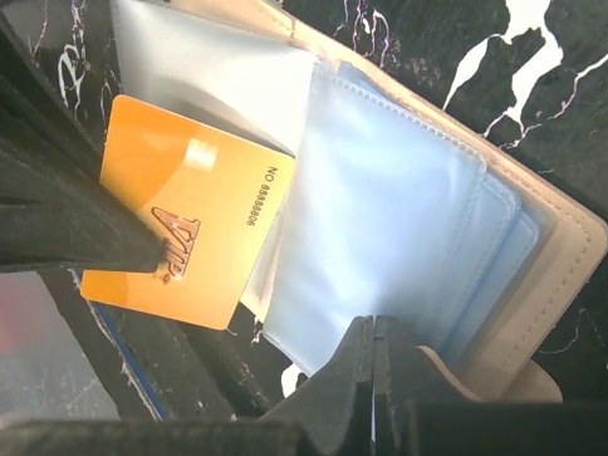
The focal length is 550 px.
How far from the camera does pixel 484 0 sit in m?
0.117

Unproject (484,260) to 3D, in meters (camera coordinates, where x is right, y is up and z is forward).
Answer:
(0.043, -0.008, 0.124)

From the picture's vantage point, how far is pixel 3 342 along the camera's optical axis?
0.567 metres

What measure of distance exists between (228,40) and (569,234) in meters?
0.110

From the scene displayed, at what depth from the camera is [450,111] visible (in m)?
0.129

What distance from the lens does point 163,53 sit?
0.178 metres

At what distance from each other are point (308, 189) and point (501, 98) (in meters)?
0.065

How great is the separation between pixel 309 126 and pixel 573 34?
76mm

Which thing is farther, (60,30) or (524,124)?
(60,30)

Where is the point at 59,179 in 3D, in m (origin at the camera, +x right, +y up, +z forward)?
(-0.069, 0.014, 0.168)

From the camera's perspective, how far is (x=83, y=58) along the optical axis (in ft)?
0.918

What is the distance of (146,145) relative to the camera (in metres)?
0.171

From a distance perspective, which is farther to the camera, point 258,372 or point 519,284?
point 258,372

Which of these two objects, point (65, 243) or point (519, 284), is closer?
point (519, 284)

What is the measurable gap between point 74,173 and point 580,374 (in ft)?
0.493

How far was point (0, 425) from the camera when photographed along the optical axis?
69.4 centimetres

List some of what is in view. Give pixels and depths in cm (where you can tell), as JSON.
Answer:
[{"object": "clear pocket", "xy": [388, 221]}, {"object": "open card holder", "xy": [568, 224], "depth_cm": 11.0}, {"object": "orange card", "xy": [182, 226], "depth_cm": 18.7}]

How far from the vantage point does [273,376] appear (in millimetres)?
214
